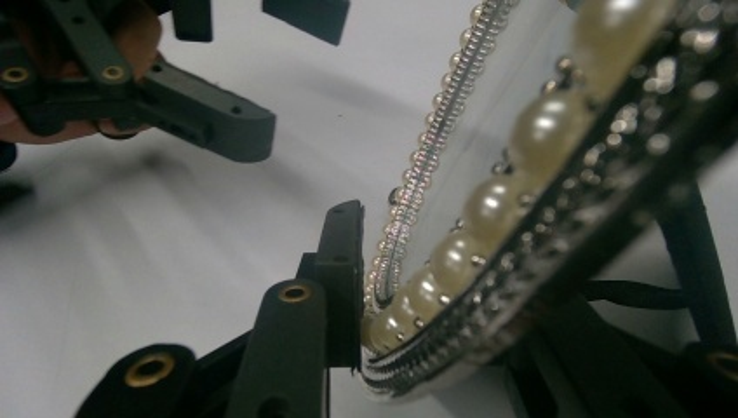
Relative to the camera, is the point at (362, 171) nearer than the point at (646, 328)? Answer: No.
Checking: how far is the point at (646, 328) from the point at (60, 129) in metres? Tell me briefly. Answer: The straight-line distance between the point at (646, 328) and the point at (60, 129) is 0.192 m.
Distance of the point at (60, 129) from the lens in metres? Tell me briefly. Answer: The camera sees the point at (60, 129) at a depth of 0.115 m.
Distance from camera to the point at (338, 58): does it exceed 0.67 m? Answer: No.
What is the distance between the point at (227, 63) and the point at (362, 171), measured point to point in metres? Tell me briefly. Answer: The Euclidean distance from the point at (227, 63) to the point at (362, 171) measures 0.187 m.
What is the distance between the camera and the point at (523, 385) in metres? Tell me briefly. Answer: The distance from the camera to the point at (523, 385) is 0.061 m.
Work out how far the point at (23, 303) is from the camera's viewpoint. Measure in metres. Tell me briefly. Answer: The point at (23, 303) sits 0.185 m from the camera.
